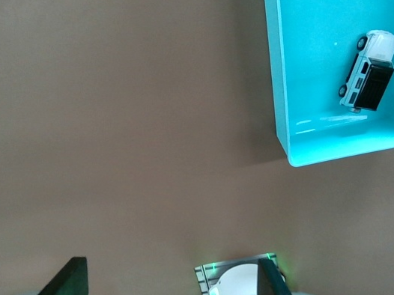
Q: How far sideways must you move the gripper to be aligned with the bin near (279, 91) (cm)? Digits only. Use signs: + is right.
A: 14.7
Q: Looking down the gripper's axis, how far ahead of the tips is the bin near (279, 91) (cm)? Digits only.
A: 30.4
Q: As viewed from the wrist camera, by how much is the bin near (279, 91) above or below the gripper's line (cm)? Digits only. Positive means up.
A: 13.2
